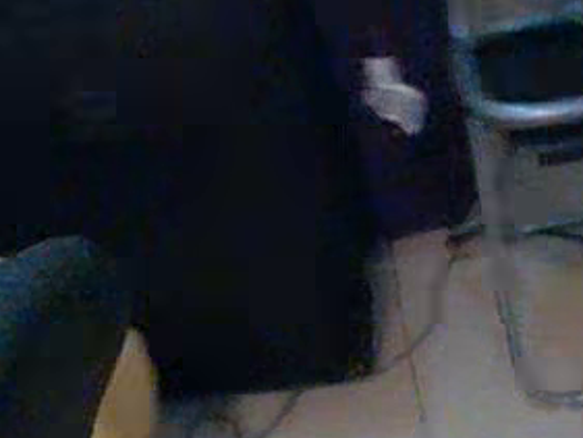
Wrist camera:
What's the z-distance of the spot at pixel 519,302 from the camera? Use millimetres. Roughly is fine. Number only. 1107
Is distance camera to the spot at pixel 528,94 smaller than 300 mm? No.
Is the spot at pixel 370,320 further away from the camera than the spot at pixel 503,71? Yes.
What's the depth of the spot at pixel 318,100 in this frame? Use millimetres. Roughly is fine. Number only. 956
The spot at pixel 252,243 is how far from the camera? Use millimetres. Roughly is fine. Number only. 948
How far from the spot at pixel 503,71 is the spot at pixel 528,94? Use millimetres. Roughly is fine. Number only. 49
